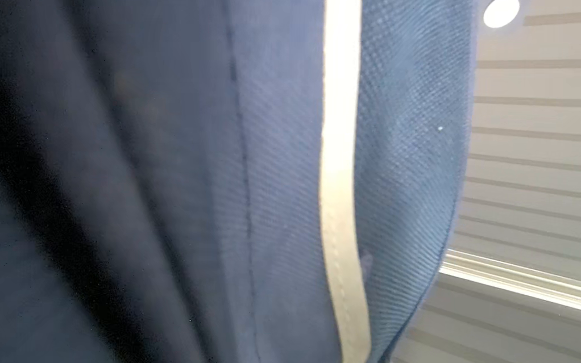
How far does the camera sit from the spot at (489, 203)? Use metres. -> roughly 0.749 m
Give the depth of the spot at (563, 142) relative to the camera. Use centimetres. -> roughly 59.9 cm
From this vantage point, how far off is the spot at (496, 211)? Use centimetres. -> roughly 75.6 cm
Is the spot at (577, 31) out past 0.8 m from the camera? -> nope
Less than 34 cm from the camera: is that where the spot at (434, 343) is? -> nope
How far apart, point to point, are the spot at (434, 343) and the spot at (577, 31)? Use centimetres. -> roughly 57.6 cm
